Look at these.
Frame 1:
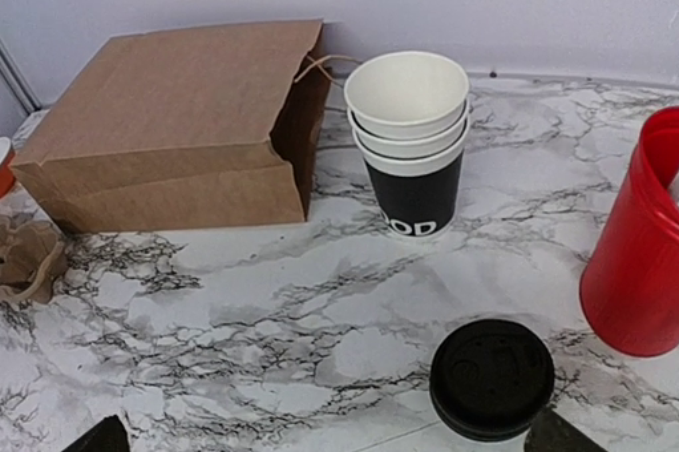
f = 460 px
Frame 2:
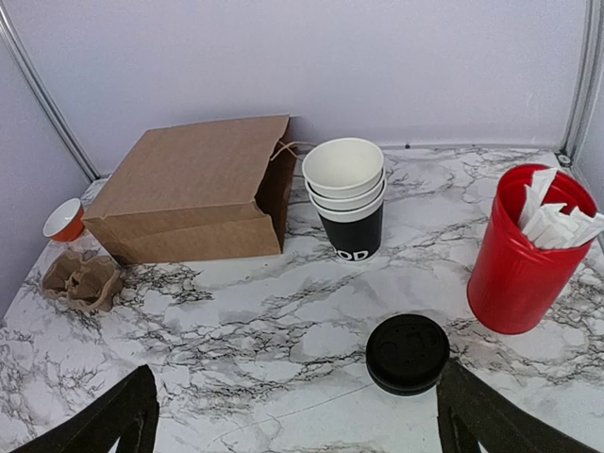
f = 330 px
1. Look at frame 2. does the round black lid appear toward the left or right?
right
